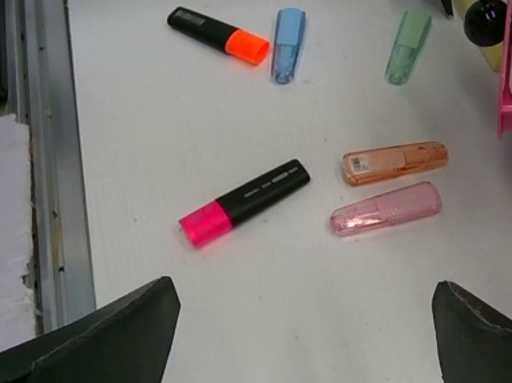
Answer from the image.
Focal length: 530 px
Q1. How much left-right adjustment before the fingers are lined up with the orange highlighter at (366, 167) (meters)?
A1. right 0.036

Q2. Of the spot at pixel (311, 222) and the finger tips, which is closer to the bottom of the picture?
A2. the finger tips

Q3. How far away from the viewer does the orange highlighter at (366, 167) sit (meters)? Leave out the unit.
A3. 0.410

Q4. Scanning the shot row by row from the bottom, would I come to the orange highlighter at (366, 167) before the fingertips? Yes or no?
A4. no

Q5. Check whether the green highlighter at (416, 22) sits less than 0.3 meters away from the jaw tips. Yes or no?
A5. no

